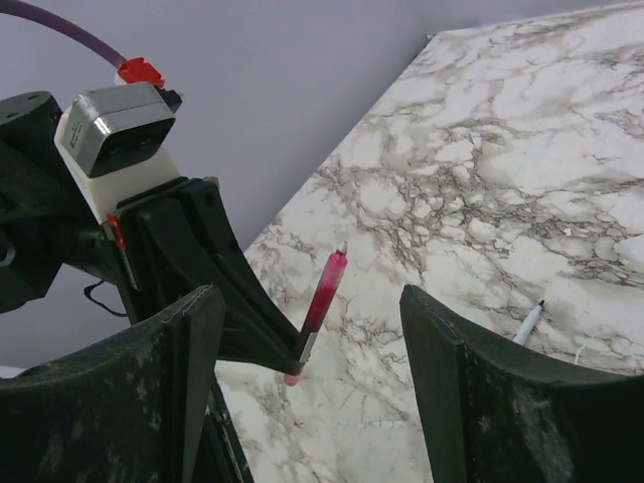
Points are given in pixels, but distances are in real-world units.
Judging from the image, how far is pixel <238, 351> from pixel <468, 457>? Tell me briefly.
18.1 centimetres or so.
What's nearer the camera in this picture, pixel <238, 351> or pixel <103, 176>? Tell me briefly.
Should be pixel <103, 176>.
What is the depth value of pixel <278, 466>? Tell me briefly.
Approximately 41.5 centimetres.
What is the Euclidean distance between pixel <88, 445> and pixel <278, 466>? Tell me briefly.
They're about 40.4 centimetres apart.
Depth to pixel <411, 231>, please. Tell me briefly.
It's 49.0 centimetres away.
Could you check which is nearer to the camera, pixel <259, 445> or pixel <88, 445>? Tell me briefly.
Closer: pixel <88, 445>
